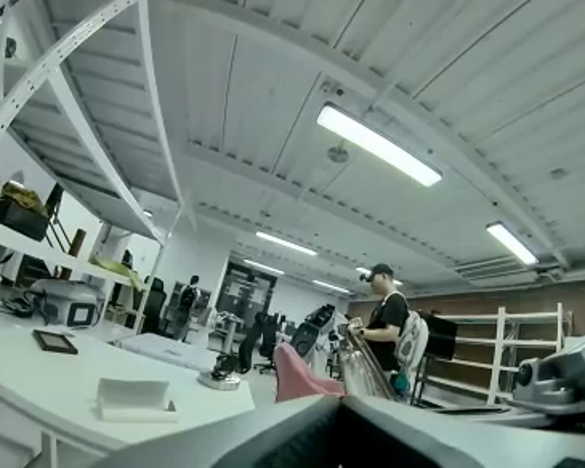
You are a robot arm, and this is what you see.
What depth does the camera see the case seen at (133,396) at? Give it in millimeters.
About 425 mm.

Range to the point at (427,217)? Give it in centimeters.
About 303.3 cm.

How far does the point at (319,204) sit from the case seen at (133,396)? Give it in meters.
About 3.138 m.

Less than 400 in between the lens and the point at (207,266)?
Yep.

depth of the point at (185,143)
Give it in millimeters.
About 3038 mm.

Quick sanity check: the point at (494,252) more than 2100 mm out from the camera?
Yep.

